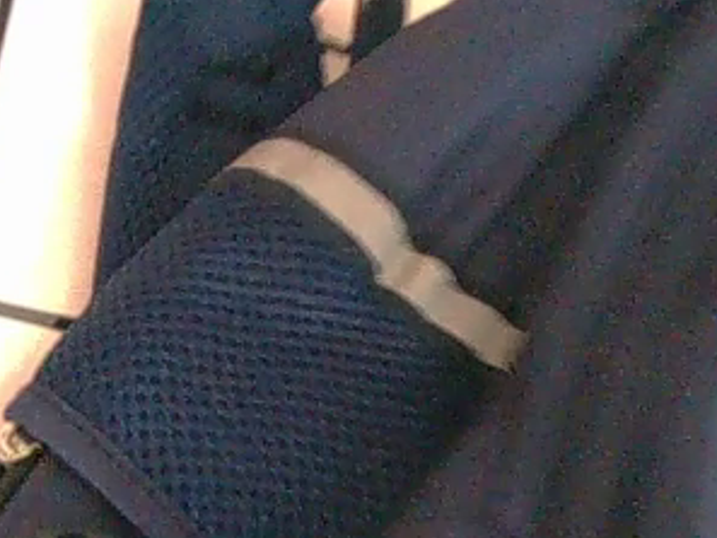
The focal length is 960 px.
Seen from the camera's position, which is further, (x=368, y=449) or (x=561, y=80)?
(x=561, y=80)

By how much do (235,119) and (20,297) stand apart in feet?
0.24

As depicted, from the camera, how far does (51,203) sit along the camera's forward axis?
9.23 inches

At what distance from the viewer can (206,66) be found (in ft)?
0.84

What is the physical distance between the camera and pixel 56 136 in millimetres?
239

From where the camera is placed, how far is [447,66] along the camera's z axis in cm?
21.4

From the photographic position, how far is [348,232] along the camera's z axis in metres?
0.19

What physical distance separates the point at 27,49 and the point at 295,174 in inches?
3.71

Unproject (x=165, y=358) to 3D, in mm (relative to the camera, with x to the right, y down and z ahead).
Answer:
(-35, 16, 170)

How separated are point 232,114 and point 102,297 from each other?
8.8 cm

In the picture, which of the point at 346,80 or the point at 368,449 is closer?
the point at 368,449

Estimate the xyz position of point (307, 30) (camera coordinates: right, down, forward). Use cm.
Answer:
(-1.5, -6.8, 27.8)

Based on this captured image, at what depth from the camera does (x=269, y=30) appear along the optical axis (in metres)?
0.27

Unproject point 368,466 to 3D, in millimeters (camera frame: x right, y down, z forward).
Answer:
(2, 37, 177)

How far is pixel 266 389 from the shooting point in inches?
6.81

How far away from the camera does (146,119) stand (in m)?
0.24

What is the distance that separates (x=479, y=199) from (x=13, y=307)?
0.369 feet

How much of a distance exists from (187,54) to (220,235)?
8.9 centimetres

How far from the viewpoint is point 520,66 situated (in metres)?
0.22

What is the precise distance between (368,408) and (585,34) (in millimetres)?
104
